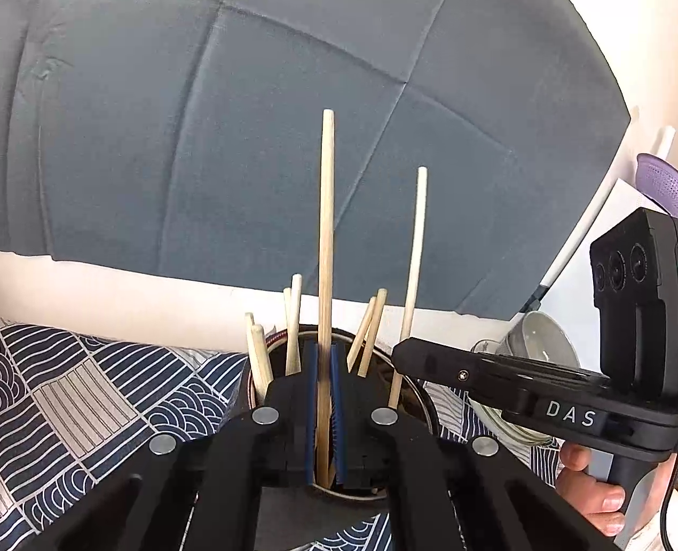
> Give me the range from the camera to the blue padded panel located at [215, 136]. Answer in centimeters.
28.2 centimeters
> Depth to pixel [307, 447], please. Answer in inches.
2.8 inches
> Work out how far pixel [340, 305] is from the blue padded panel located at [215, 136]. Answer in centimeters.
30.3 centimeters
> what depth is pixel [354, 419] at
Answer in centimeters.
7.9 centimeters
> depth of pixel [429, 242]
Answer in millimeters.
478 millimeters
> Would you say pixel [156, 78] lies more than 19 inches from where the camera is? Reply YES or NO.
NO
